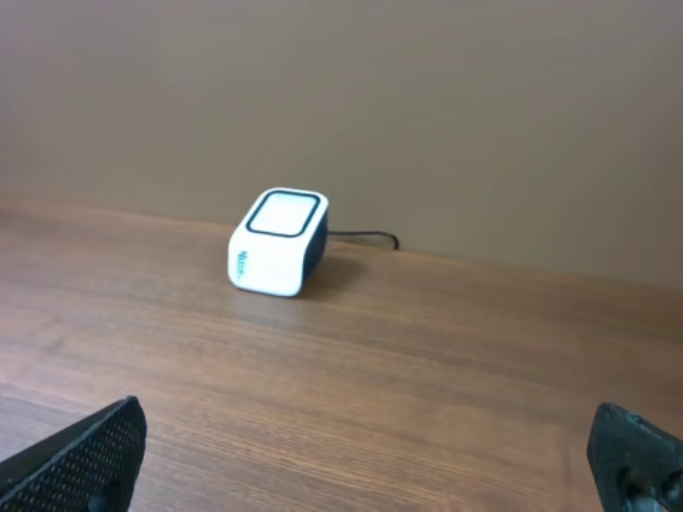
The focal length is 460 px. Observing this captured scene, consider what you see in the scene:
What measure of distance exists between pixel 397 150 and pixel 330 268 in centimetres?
17.4

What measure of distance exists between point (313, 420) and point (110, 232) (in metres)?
0.48

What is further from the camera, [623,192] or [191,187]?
[191,187]

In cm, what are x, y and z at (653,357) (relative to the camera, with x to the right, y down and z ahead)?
(29.8, 9.7, 42.1)

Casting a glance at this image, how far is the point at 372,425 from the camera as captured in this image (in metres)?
0.35

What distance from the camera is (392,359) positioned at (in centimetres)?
41.9

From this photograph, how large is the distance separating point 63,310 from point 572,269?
0.59 meters

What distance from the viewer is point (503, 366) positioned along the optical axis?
412 mm

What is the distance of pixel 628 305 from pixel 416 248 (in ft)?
0.88

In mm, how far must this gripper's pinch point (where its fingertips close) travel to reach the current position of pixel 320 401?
287

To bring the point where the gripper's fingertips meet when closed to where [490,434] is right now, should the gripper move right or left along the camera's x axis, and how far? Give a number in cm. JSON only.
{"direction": "right", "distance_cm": 10.6}

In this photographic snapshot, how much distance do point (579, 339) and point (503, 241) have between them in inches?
7.12

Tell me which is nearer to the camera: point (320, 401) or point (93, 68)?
point (320, 401)

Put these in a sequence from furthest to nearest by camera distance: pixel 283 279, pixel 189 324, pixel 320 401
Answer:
pixel 283 279, pixel 189 324, pixel 320 401

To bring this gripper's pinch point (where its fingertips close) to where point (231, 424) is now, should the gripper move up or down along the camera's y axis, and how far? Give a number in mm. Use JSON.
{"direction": "down", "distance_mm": 91}

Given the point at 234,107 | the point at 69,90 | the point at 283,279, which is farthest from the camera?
the point at 69,90

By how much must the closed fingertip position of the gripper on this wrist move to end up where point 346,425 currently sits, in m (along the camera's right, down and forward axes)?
(-0.001, 0.093, 0.251)

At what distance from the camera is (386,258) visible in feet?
2.01

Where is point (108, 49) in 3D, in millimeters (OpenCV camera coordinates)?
(-320, -286, 650)

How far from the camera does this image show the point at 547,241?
1.895 ft

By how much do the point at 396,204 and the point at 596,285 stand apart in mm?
273

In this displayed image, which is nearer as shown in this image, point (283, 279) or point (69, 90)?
point (283, 279)

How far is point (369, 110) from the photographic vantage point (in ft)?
1.90

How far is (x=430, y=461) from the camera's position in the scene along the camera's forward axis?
31.6 centimetres

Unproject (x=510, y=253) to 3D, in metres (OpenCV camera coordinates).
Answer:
(0.224, -0.003, 0.599)

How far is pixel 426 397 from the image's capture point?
375 millimetres

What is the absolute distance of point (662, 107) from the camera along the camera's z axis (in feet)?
1.57
